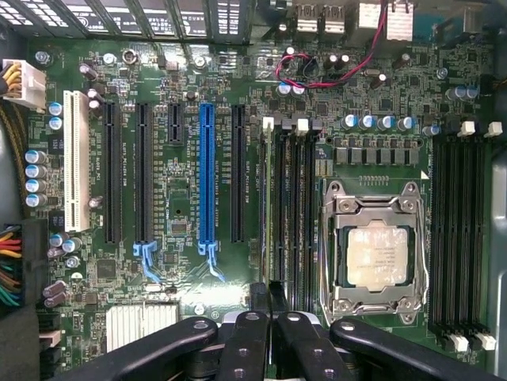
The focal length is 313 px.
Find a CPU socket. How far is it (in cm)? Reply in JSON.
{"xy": [379, 254], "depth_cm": 21.4}
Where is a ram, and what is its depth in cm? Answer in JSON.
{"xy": [267, 202], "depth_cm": 21.1}
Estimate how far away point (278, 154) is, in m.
0.211
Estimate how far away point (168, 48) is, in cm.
20.5
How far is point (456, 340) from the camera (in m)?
0.212
